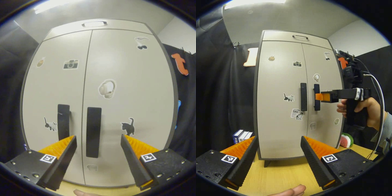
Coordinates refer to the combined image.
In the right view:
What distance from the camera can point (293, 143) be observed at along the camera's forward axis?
407mm

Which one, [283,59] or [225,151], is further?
[283,59]

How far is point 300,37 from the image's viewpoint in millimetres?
464

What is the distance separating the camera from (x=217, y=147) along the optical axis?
0.403 metres

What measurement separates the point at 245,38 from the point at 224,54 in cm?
53.2

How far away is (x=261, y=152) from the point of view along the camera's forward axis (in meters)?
0.363

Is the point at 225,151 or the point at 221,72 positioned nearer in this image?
the point at 225,151

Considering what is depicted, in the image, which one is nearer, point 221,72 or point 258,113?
point 258,113

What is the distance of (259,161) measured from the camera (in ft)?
1.307

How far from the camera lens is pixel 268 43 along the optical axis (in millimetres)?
407

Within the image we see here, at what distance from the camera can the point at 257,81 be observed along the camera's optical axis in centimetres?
37.3

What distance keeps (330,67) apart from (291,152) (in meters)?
0.613

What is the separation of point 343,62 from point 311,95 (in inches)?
36.57

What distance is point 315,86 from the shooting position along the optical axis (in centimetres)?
40.6

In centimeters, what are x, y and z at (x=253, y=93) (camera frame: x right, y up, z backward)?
(-18.0, 2.4, -36.4)

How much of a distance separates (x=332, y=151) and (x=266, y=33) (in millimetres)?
696

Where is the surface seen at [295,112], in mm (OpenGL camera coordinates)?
(10, -76, -413)
